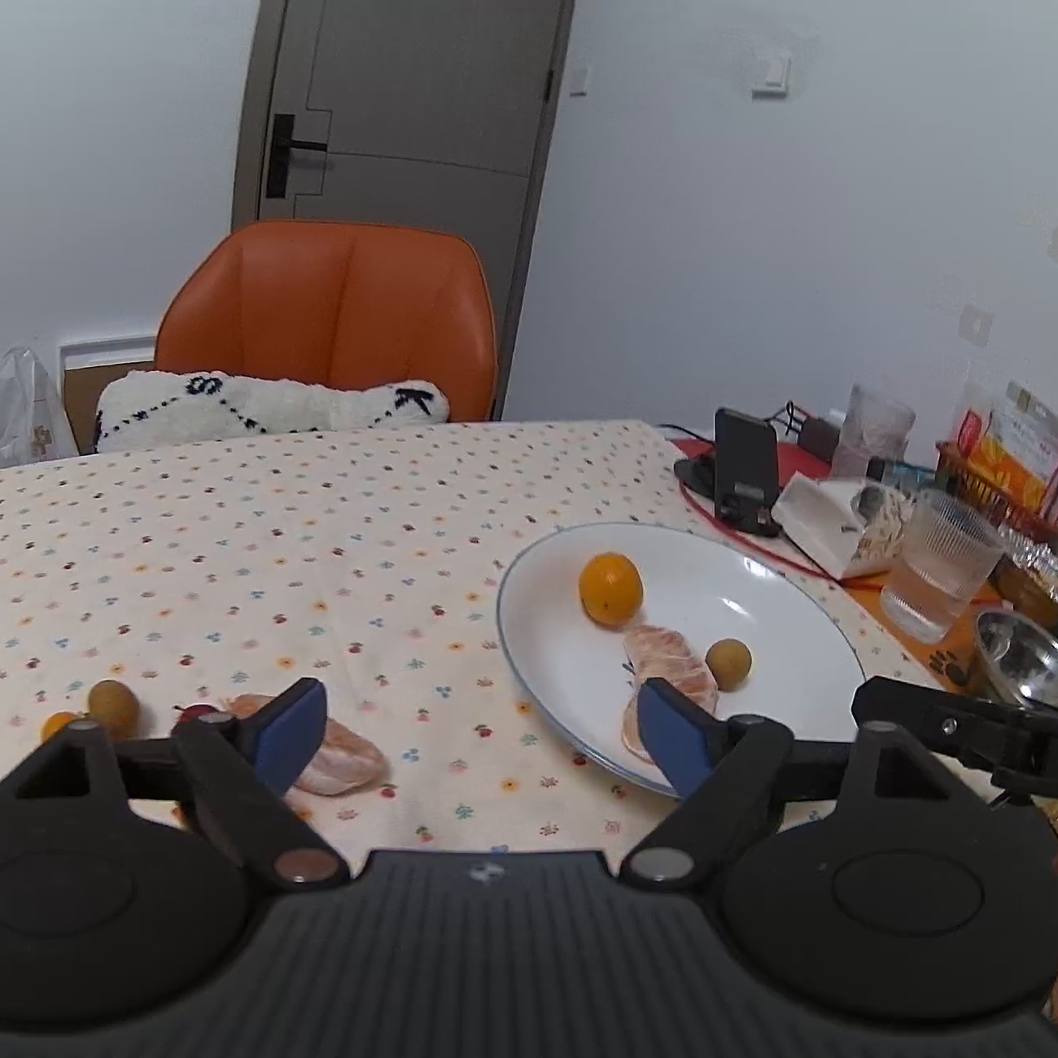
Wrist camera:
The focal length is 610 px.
If this photo were flipped top to bottom, would the brown fruit at (113, 703) appear to the left or right of the small orange fruit at (610, 589)?
left
If a caption for this image read 'the small orange fruit at (610, 589) is on the left, the brown fruit at (113, 703) is on the right', would the caption contain an error?
yes
If this photo were converted to a disparity image with closer points shown lighter, which would be lighter, the brown fruit at (113, 703) or the small orange fruit at (610, 589)?
the brown fruit
